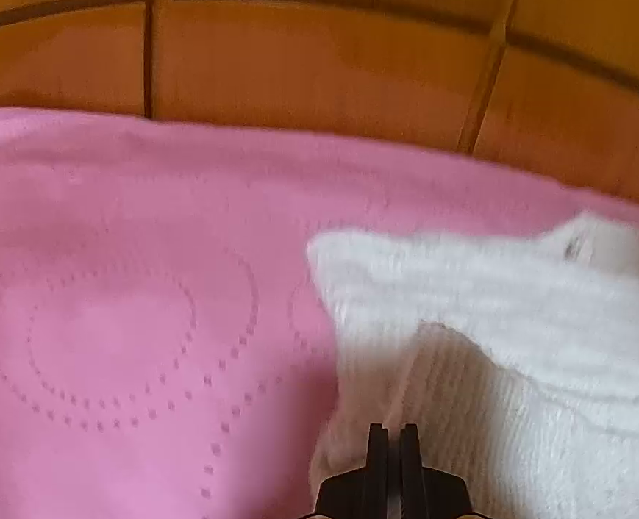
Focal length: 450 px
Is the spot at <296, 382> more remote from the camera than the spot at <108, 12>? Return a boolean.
false
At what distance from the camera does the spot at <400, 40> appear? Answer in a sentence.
The distance from the camera to the spot at <400, 40> is 17.2 in.
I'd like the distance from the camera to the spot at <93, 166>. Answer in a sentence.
The z-distance from the camera to the spot at <93, 166> is 13.9 in.
